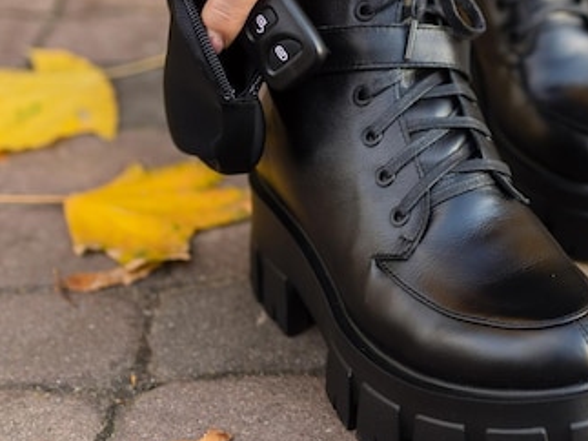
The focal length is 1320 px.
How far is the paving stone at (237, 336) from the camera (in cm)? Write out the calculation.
Endpoints: (149, 341), (316, 331)
Real size ≈ 20.1 cm
Size in the image = √((316 - 149)² + (341 - 331)²) = 167 px
Depth = focal length · real size / size in the image = 1320 · 20.1 / 167 = 158.9 cm
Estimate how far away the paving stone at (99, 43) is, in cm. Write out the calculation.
Endpoints: (46, 43), (166, 33)
Real size ≈ 21.8 cm
Size in the image = √((166 - 46)² + (43 - 33)²) = 120 px
Depth = focal length · real size / size in the image = 1320 · 21.8 / 120 = 239.8 cm
